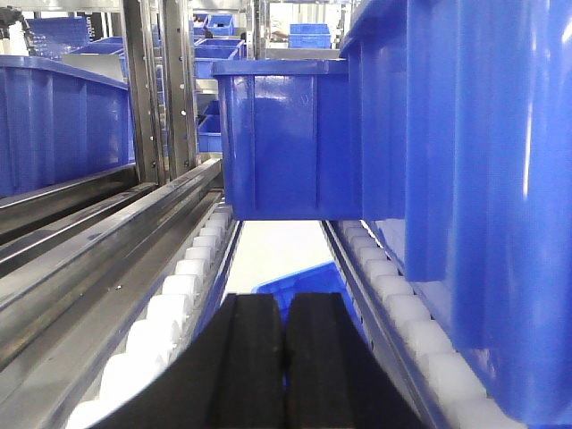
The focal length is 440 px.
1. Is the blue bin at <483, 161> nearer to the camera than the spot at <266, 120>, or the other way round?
the blue bin at <483, 161>
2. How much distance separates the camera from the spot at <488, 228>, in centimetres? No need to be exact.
18cm
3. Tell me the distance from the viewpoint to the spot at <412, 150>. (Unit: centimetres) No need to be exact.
25cm
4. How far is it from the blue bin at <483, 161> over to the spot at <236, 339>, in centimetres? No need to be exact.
14cm
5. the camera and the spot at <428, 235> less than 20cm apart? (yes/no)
no
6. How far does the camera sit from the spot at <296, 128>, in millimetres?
508mm
